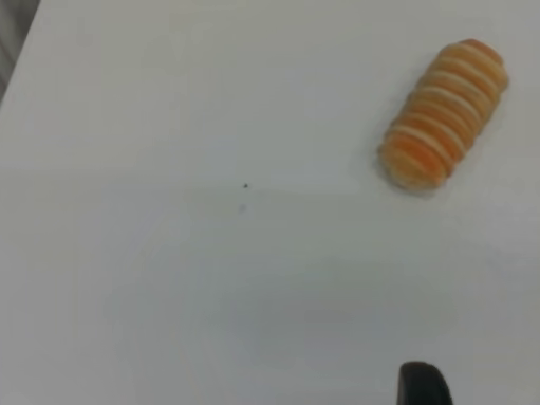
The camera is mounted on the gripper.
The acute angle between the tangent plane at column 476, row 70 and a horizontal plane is 15 deg.
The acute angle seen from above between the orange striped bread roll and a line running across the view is 57 deg.
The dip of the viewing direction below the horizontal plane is 58 deg.
